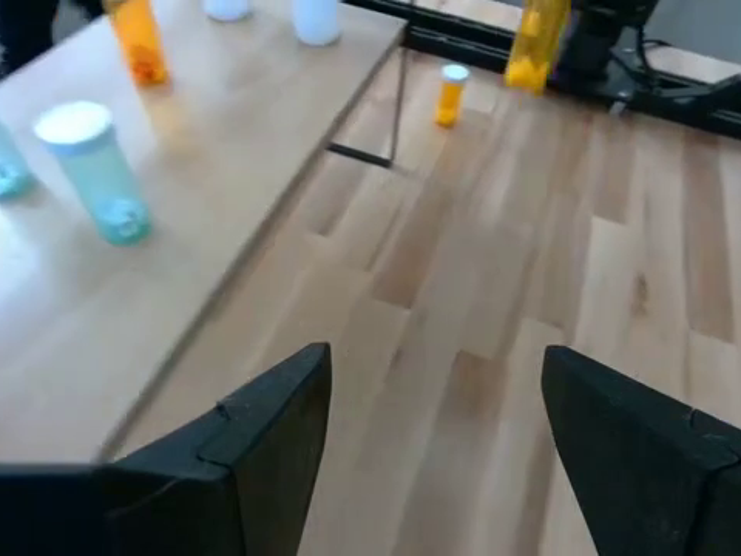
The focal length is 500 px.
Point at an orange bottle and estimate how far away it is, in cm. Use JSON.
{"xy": [153, 70], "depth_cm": 30.8}
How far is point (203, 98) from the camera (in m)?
0.31
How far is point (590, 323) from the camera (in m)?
0.41
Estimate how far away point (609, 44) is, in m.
0.56
